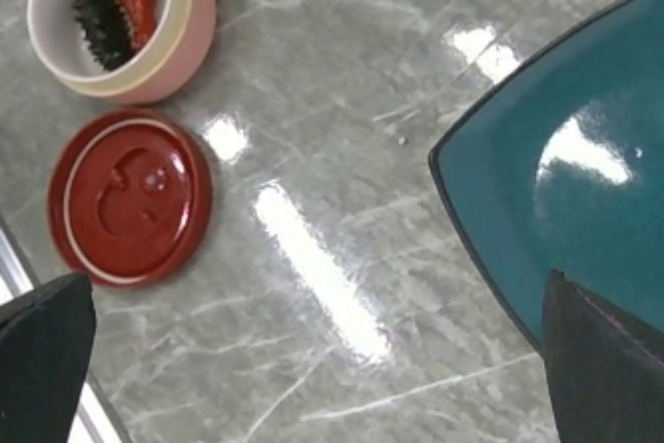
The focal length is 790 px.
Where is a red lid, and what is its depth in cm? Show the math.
Position in the image: (132, 196)
Opposite edges: (129, 110), (129, 286)
Apparent size = 286 - 110 = 176 px
Real size ≈ 11.6 cm
Depth = focal length × real size / apparent size = 790 × 11.6 / 176 = 52.1 cm
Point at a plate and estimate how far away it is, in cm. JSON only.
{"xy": [637, 162], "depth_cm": 40.0}
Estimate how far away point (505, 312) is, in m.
0.414
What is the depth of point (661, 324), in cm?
38.4
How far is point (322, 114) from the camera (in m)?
0.485
